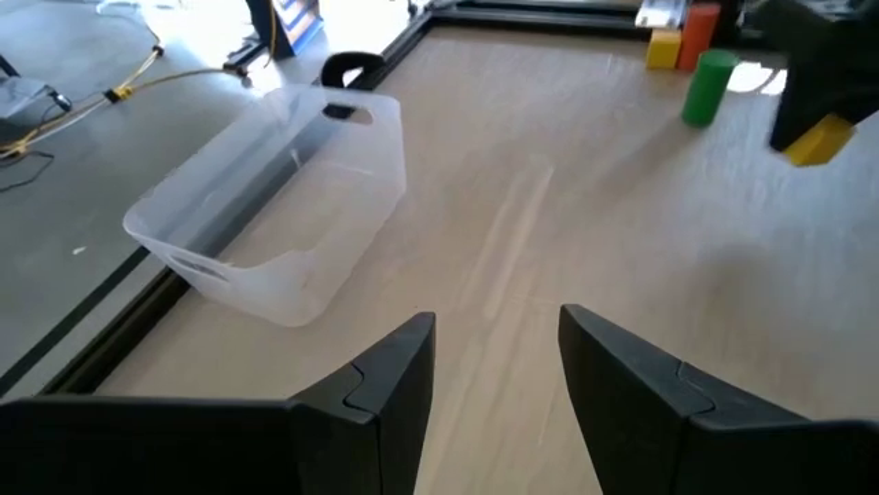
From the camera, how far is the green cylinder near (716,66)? About 39.2 cm.
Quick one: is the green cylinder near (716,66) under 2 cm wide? No.
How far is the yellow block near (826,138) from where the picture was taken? About 30.6 cm.
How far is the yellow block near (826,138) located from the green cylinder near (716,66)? About 12.4 cm.
